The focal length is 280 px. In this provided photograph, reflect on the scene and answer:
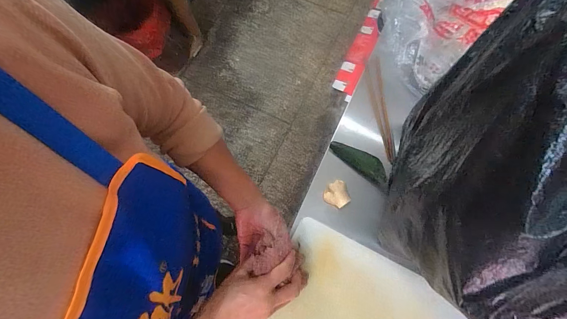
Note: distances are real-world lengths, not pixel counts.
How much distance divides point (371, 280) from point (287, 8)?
1630 mm

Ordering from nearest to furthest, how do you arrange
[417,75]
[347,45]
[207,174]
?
[207,174] → [417,75] → [347,45]

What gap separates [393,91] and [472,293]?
488mm

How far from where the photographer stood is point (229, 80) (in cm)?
155.8

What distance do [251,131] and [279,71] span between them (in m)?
0.373

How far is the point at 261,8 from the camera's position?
1.706 meters

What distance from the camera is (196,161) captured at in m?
0.436

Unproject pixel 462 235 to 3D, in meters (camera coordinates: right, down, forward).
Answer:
(0.136, 0.058, 0.214)

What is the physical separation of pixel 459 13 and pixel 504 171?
21.86 inches

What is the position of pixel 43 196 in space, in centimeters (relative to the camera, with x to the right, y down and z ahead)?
(-15.5, 2.4, 18.1)

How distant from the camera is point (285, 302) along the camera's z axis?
15.75 inches

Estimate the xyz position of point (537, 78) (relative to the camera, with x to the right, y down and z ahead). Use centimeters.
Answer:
(15.7, -5.0, 17.4)

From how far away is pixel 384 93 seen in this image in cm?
62.6

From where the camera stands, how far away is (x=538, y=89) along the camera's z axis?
17.3cm

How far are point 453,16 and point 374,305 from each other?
0.589 metres

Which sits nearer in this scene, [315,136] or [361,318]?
[361,318]

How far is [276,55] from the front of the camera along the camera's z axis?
1.580 metres

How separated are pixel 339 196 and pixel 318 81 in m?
1.108

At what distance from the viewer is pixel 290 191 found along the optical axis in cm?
136.2

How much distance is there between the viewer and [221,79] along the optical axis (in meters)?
1.563

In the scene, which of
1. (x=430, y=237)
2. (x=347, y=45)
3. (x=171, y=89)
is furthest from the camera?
(x=347, y=45)

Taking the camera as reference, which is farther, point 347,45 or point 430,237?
point 347,45

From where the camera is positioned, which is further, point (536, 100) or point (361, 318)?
point (361, 318)
